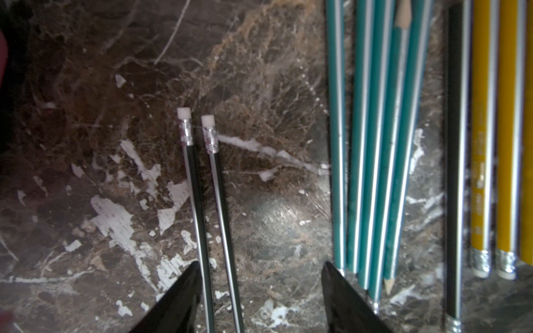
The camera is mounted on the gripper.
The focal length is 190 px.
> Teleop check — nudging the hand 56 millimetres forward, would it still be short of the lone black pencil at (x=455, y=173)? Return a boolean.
false
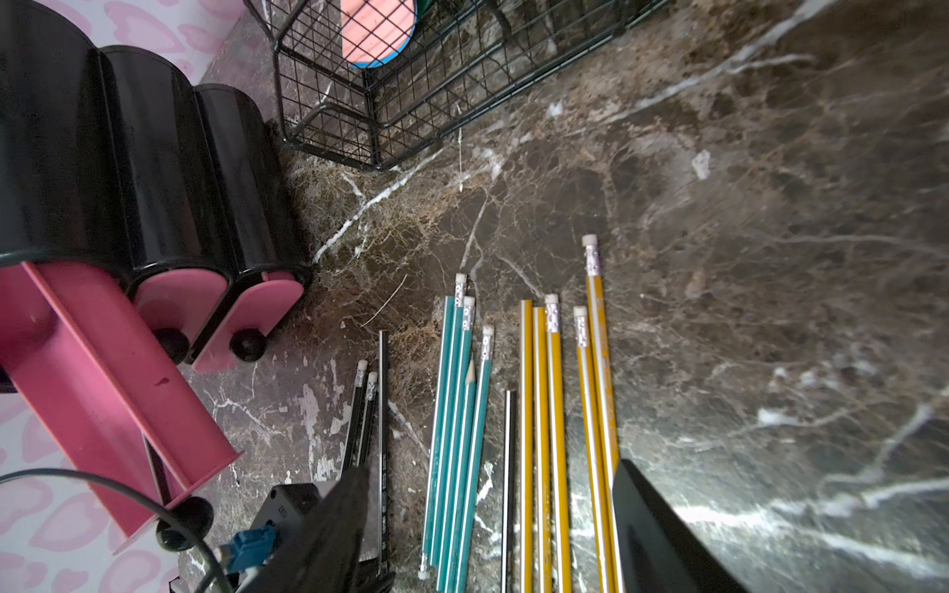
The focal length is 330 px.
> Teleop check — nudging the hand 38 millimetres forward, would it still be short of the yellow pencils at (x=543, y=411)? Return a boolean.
true
